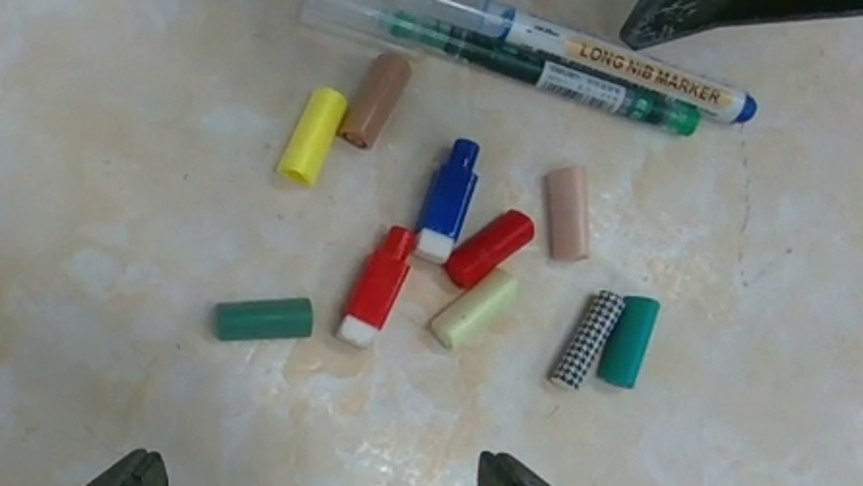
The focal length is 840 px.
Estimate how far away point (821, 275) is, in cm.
30.0
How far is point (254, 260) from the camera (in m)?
0.274
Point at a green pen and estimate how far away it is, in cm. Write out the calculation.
Pixel: (343, 12)
Endpoints: (305, 0), (698, 116)
Apparent size = sqrt((698 - 305)**2 + (116 - 0)**2) = 410 px
Physical size ~ 14.0 cm
Distance = focal length * physical size / apparent size = 840 * 14.0 / 410 = 28.7 cm
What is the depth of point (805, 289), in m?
0.299
